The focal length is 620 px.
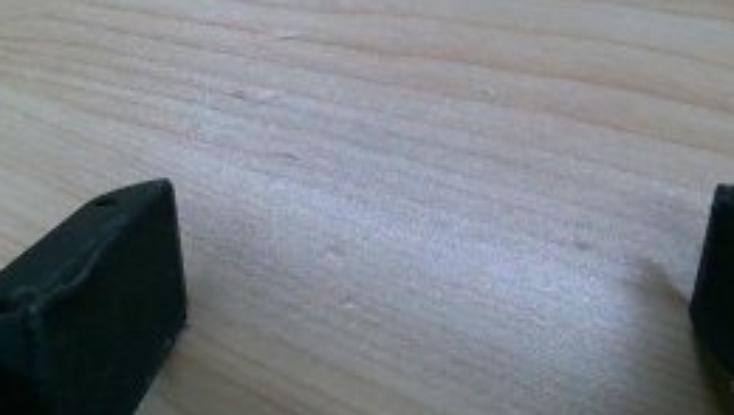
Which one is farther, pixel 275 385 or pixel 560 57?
pixel 560 57

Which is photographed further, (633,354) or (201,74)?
(201,74)

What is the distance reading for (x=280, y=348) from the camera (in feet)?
0.321

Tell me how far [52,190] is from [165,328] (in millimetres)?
41

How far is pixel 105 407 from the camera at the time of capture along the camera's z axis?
0.233 feet

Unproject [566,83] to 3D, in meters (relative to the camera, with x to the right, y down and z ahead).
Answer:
(0.039, -0.024, 0.118)

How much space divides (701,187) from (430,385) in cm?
6.0

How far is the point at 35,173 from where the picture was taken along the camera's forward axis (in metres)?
0.113

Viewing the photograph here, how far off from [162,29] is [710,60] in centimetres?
11.1

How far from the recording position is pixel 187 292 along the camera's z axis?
4.03 inches

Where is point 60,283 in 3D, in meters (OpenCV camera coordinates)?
(-0.032, 0.008, 0.064)

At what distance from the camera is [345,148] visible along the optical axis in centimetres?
11.3

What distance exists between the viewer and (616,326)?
0.097m

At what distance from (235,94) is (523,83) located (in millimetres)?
56

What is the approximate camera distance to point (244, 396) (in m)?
0.095

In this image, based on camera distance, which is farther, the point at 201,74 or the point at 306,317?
the point at 201,74

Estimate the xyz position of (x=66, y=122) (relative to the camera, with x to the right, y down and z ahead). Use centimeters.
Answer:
(-5.7, -1.6, 11.7)

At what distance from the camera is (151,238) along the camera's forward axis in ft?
0.266

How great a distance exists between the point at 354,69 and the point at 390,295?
0.046 m

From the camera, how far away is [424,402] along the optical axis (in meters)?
0.094
